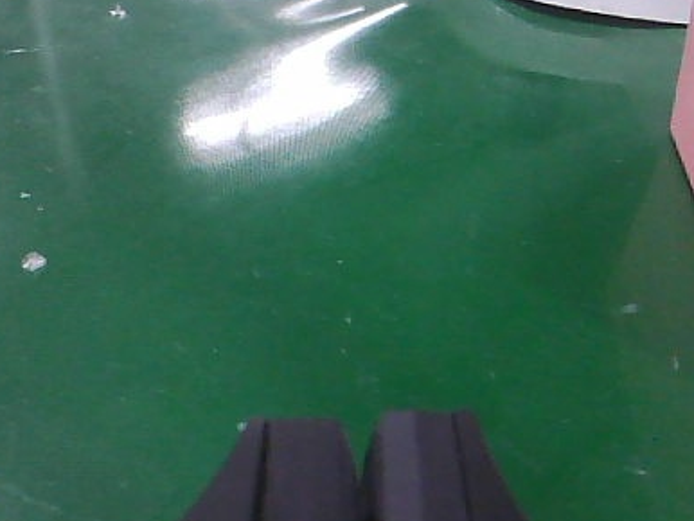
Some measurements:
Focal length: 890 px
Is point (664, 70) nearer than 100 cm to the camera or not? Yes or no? Yes.
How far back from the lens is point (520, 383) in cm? Somewhere near 31.3 cm.
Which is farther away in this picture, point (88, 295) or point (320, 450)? Point (88, 295) is further.
